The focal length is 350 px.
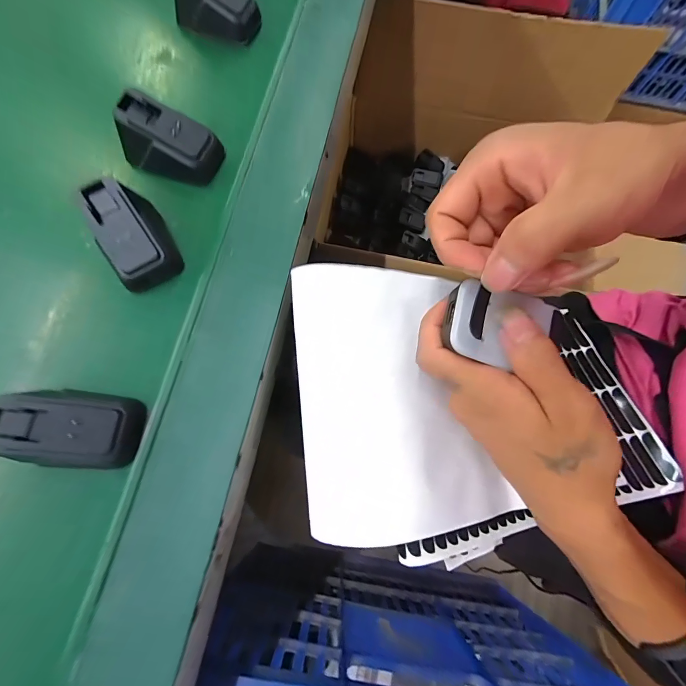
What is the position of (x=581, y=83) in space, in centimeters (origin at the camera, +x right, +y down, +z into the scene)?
(42.7, -46.4, 62.9)

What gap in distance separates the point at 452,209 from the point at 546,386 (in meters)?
0.101

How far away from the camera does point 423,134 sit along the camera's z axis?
78.8 cm

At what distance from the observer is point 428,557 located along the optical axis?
20.5 cm

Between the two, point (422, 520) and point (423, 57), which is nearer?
point (422, 520)

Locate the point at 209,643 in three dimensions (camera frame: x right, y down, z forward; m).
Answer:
(-0.122, 0.274, 0.320)

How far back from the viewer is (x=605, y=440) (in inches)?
6.93

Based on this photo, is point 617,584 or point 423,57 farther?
point 423,57

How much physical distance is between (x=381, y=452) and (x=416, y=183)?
71.6cm

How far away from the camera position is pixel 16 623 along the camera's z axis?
1375mm

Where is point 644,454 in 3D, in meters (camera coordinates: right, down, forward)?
(0.232, 0.086, 0.270)

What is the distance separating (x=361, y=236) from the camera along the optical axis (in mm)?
754

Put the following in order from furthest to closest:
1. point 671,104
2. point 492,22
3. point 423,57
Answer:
point 671,104, point 423,57, point 492,22

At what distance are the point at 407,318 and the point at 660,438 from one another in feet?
0.733

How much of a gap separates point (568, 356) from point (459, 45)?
1.956ft

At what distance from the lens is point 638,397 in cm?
28.9

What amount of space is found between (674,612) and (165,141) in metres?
0.422

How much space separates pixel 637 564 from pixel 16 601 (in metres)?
2.122

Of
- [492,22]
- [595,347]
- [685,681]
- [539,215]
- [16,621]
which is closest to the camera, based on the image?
[539,215]

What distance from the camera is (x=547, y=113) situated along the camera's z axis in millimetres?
688

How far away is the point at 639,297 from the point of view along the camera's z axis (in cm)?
36.3

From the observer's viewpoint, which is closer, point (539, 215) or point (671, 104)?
point (539, 215)

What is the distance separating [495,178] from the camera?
6.66 inches
